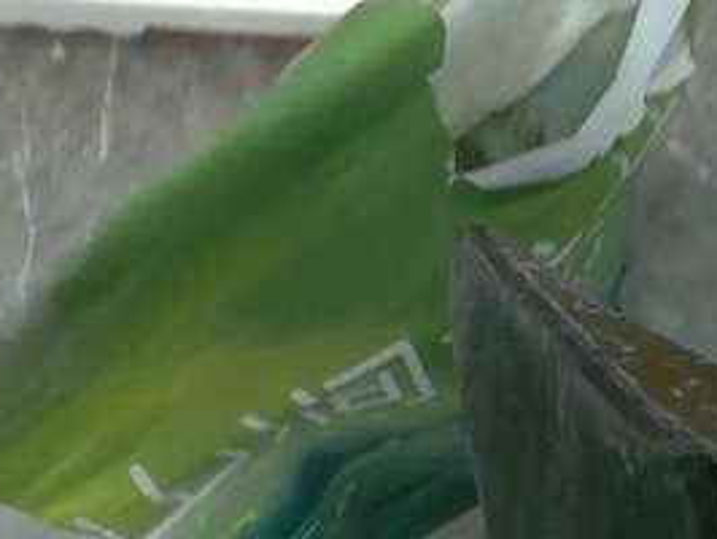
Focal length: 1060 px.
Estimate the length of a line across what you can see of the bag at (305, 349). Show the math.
Actual size ≈ 19.1 cm
Edges: (92, 533), (688, 20)
Size in the image = √((688 - 92)² + (533 - 20)²) = 786 px
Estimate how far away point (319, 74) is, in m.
0.19
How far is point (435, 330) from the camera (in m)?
0.24
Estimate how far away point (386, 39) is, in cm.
18.1
